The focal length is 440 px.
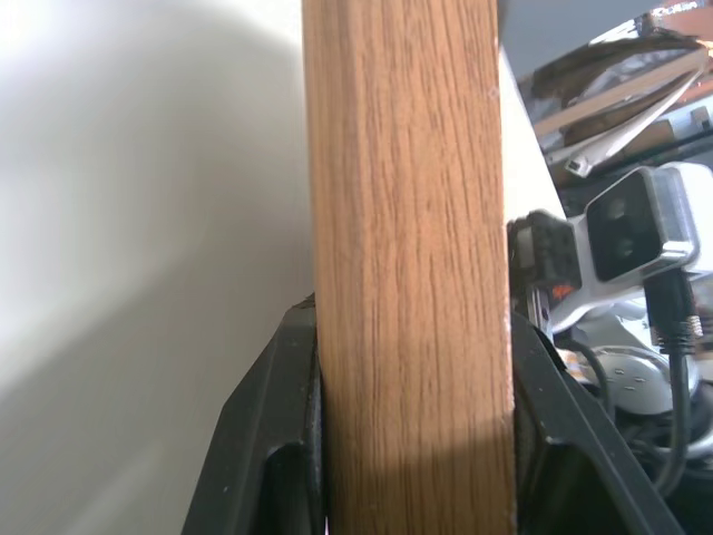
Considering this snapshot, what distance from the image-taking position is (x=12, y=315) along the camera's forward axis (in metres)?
0.087

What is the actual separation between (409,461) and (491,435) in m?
0.012

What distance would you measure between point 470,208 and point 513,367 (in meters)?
0.026

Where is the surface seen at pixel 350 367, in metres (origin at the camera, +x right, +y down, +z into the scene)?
(-0.001, 0.014, 0.061)

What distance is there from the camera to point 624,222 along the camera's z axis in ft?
0.576

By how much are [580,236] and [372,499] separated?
0.576 ft

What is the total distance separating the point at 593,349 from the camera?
0.248 metres

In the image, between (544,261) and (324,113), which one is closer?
(324,113)

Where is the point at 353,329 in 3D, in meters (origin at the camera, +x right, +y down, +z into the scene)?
(-0.001, 0.008, 0.061)

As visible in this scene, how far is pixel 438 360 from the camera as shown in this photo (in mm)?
60

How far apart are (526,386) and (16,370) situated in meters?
0.094

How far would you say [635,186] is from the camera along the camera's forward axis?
17.1 centimetres

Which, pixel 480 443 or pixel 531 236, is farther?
pixel 531 236

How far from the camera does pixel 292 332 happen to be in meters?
0.075

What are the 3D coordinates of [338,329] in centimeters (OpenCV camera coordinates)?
(-0.3, 0.9, 6.2)

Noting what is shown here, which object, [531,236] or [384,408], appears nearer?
[384,408]

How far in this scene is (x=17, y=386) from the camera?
0.084m

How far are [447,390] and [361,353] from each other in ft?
0.042

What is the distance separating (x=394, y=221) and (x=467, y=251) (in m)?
0.011

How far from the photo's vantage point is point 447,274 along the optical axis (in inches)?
2.40

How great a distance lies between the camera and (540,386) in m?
0.065
